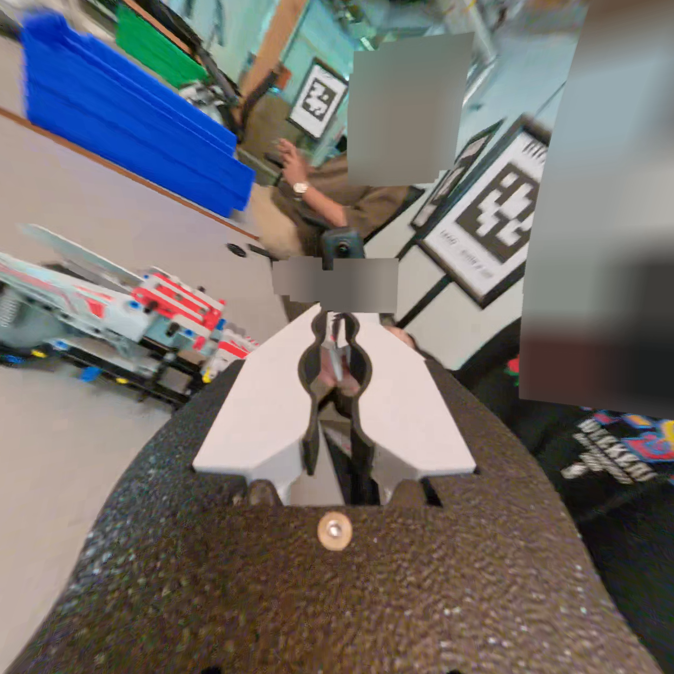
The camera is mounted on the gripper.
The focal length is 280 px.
Depth estimate for the blue bin at pixel (127, 109), please. Report lengths in metres. Digits only.
0.4
Measure how much further back the spot at (457, 321) is relative to the spot at (469, 273). Report lengths in metres. Digits only.
2.0
Work out which of the spot at (348, 21) and the spot at (435, 327) is closer to the camera.
spot at (435, 327)
From where the camera stands, is the spot at (249, 475) or the spot at (322, 4) closer?
spot at (249, 475)
